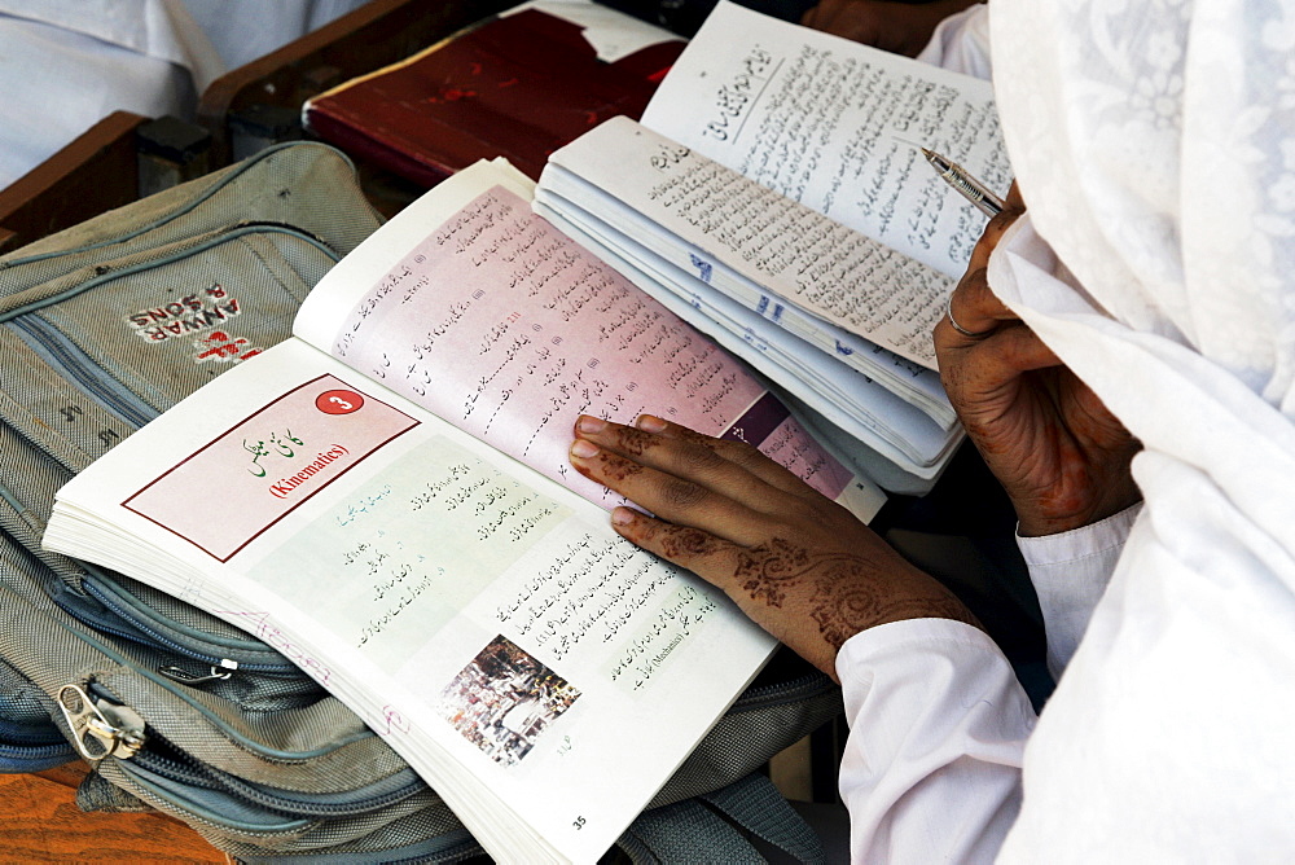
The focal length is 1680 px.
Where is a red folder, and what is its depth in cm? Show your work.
Location: (486, 97)
Edge pixels: (312, 131), (677, 56)
Apparent size = sqrt((677 - 312)^2 + (131 - 56)^2) = 373 px
Actual size: about 18.9 cm
Distance from the camera = focal length * actual size / apparent size = 1680 * 18.9 / 373 = 85.1 cm
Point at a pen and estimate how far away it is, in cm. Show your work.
Location: (965, 184)
Edge pixels: (922, 148), (997, 211)
Apparent size = sqrt((997 - 922)^2 + (211 - 148)^2) = 98 px
Actual size: about 3.7 cm
Distance from the camera = focal length * actual size / apparent size = 1680 * 3.7 / 98 = 63.4 cm
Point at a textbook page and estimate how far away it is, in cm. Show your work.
Location: (538, 337)
Edge pixels: (346, 259), (879, 497)
Apparent size = sqrt((879 - 346)^2 + (497 - 259)^2) = 584 px
Actual size: about 22.3 cm
Distance from the camera = focal length * actual size / apparent size = 1680 * 22.3 / 584 = 64.2 cm
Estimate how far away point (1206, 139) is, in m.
0.43
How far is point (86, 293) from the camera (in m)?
0.63
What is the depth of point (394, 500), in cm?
57.3
